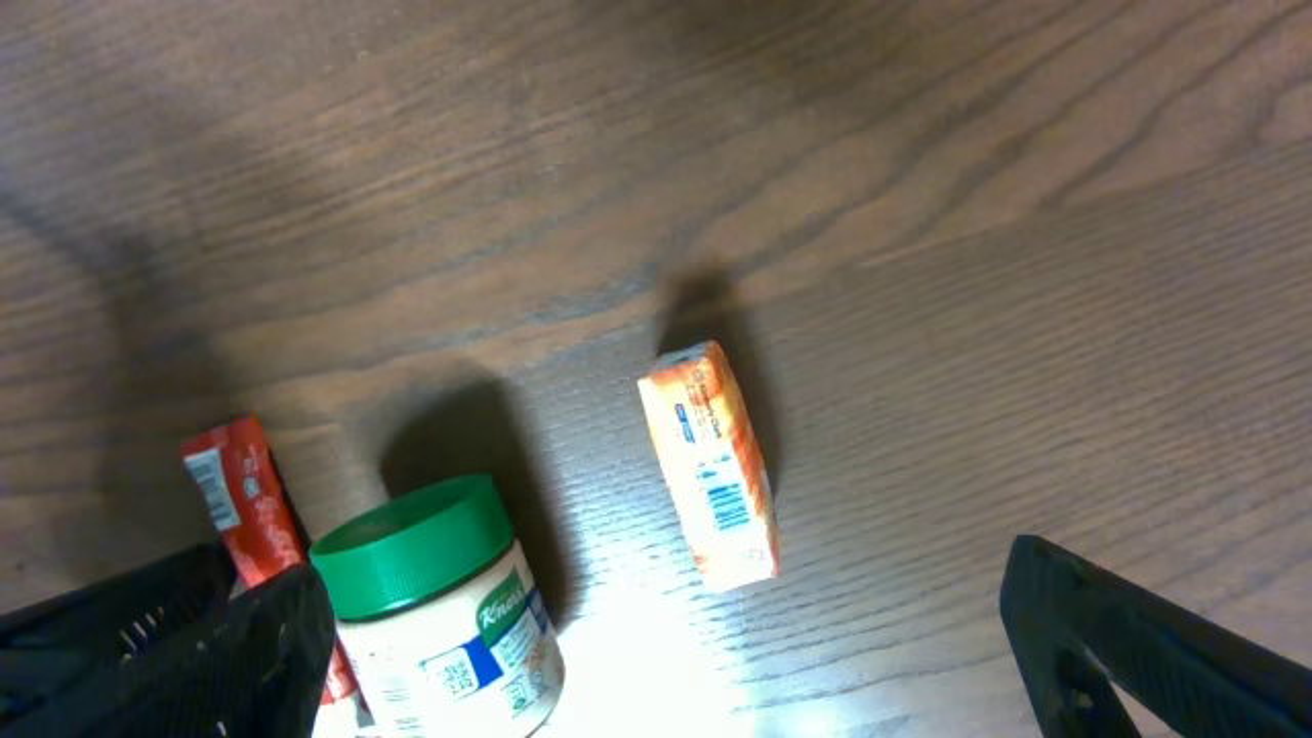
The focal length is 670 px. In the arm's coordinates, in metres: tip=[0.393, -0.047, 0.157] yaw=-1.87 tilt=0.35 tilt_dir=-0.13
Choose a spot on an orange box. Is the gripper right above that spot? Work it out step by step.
Orange box: at (712, 468)
Spot straight below the gripper: (673, 450)
Error right in the picture ≈ 0.012 m
Error up in the picture ≈ -0.006 m
Picture right, in the arm's axes = (cos(yaw), sin(yaw)) = (cos(-1.87), sin(-1.87)) = (-0.295, -0.956)
Picture up, in the arm's axes = (-sin(yaw), cos(yaw)) = (0.956, -0.295)
Move = error right · picture right + error up · picture up = 0.012 · (-0.295, -0.956) + (-0.006) · (0.956, -0.295) = (-0.009, -0.010) m
New position = tip + move = (0.393, -0.047) + (-0.009, -0.010) = (0.384, -0.057) m
Length of the move = √((-0.009)² + (-0.010)²) = 0.013 m
Lined up (within 0.02 m)? 0.013 < 0.02, so yes
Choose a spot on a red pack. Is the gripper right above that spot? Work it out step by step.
Red pack: at (226, 454)
Spot straight below the gripper: (673, 450)
Error right in the picture ≈ -0.180 m
Error up in the picture ≈ -0.015 m
Picture right, in the arm's axes = (cos(yaw), sin(yaw)) = (cos(-1.87), sin(-1.87)) = (-0.295, -0.956)
Picture up, in the arm's axes = (-sin(yaw), cos(yaw)) = (0.956, -0.295)
Move = error right · picture right + error up · picture up = -0.180 · (-0.295, -0.956) + (-0.015) · (0.956, -0.295) = (0.039, 0.177) m
New position = tip + move = (0.393, -0.047) + (0.039, 0.177) = (0.432, 0.130) m
Length of the move = √(0.039² + 0.177²) = 0.181 m
Lined up (within 0.02 m)? 0.181 ≥ 0.02, so no
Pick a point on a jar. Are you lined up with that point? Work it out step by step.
Jar: at (443, 626)
Spot straight below the gripper: (673, 450)
Error right in the picture ≈ -0.071 m
Error up in the picture ≈ -0.057 m
Picture right, in the arm's axes = (cos(yaw), sin(yaw)) = (cos(-1.87), sin(-1.87)) = (-0.295, -0.956)
Picture up, in the arm's axes = (-sin(yaw), cos(yaw)) = (0.956, -0.295)
Move = error right · picture right + error up · picture up = -0.071 · (-0.295, -0.956) + (-0.057) · (0.956, -0.295) = (-0.034, 0.085) m
New position = tip + move = (0.393, -0.047) + (-0.034, 0.085) = (0.359, 0.038) m
Length of the move = √((-0.034)² + 0.085²) = 0.092 m
Lined up (within 0.02 m)? 0.092 ≥ 0.02, so no
